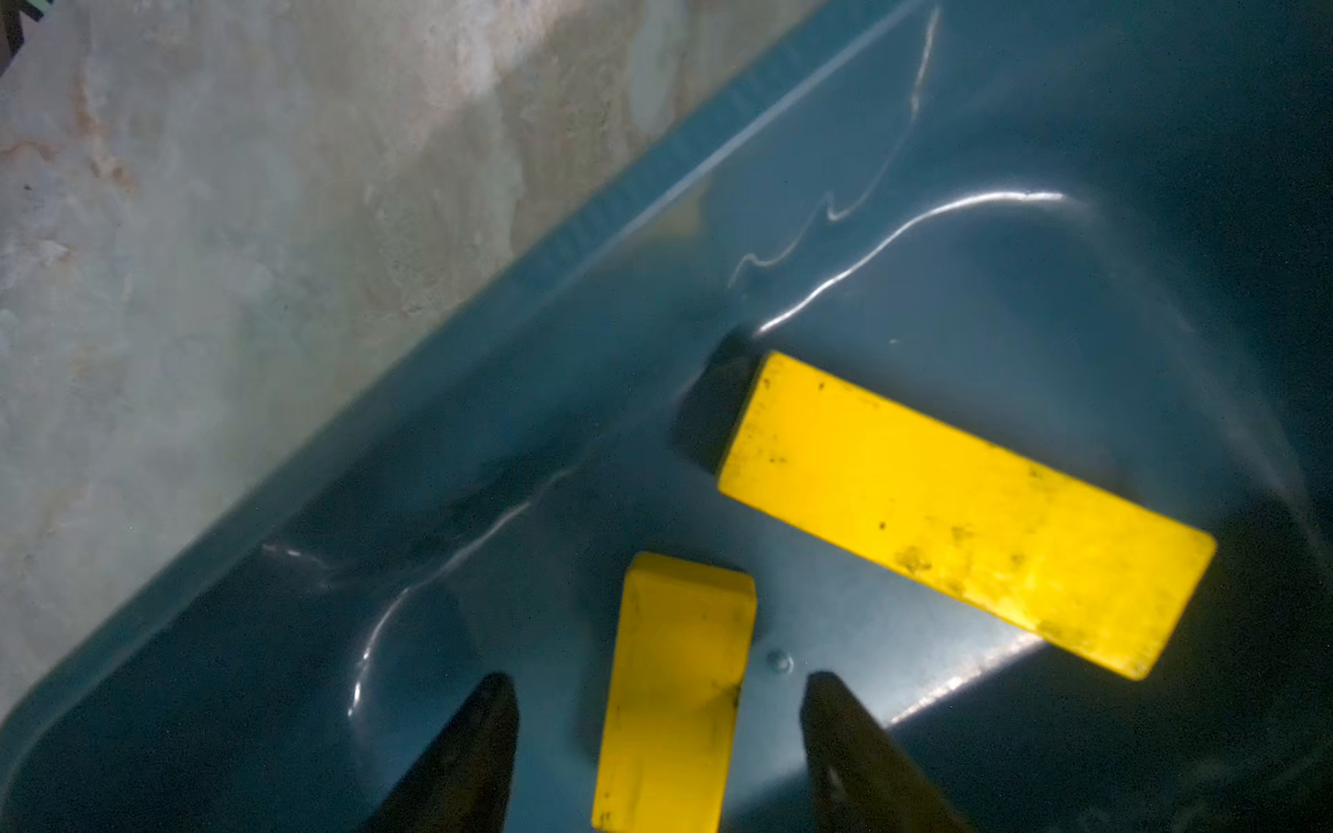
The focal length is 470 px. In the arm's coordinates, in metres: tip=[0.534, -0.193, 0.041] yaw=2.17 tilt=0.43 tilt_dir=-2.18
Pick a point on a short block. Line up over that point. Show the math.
Short block: at (675, 692)
Going straight down, the gripper lands at: (664, 667)
Offset right in the image ≈ 0.002 m
Offset up in the image ≈ -0.005 m
Image right, in the arm's axes = (cos(yaw), sin(yaw)) = (cos(2.17), sin(2.17)) = (-0.564, 0.826)
Image up, in the arm's axes = (-sin(yaw), cos(yaw)) = (-0.826, -0.564)
Move = offset right × image right + offset up × image up = 0.002 × (-0.564, 0.826) + (-0.005) × (-0.826, -0.564) = (0.003, 0.004) m
Target = tip + move = (0.534, -0.193) + (0.003, 0.004) = (0.537, -0.189) m
Distance to move = √(0.003² + 0.004²) = 0.005 m
Already lined up (within 0.02 m)? 0.005 < 0.02, so yes
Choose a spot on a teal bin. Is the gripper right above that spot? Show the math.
Teal bin: at (1046, 130)
Going straight down, the gripper lands at: (664, 667)
Offset right in the image ≈ 0.069 m
Offset up in the image ≈ 0.097 m
Image right, in the arm's axes = (cos(yaw), sin(yaw)) = (cos(2.17), sin(2.17)) = (-0.564, 0.826)
Image up, in the arm's axes = (-sin(yaw), cos(yaw)) = (-0.826, -0.564)
Move = offset right × image right + offset up × image up = 0.069 × (-0.564, 0.826) + 0.097 × (-0.826, -0.564) = (-0.119, 0.002) m
Target = tip + move = (0.534, -0.193) + (-0.119, 0.002) = (0.415, -0.191) m
Distance to move = √((-0.119)² + 0.002²) = 0.119 m
Lined up (within 0.02 m)? 0.119 ≥ 0.02, so no
